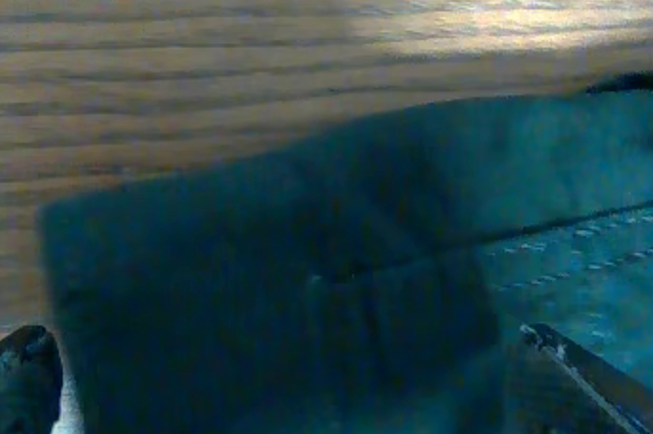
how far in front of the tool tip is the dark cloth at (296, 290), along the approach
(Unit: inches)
0.8
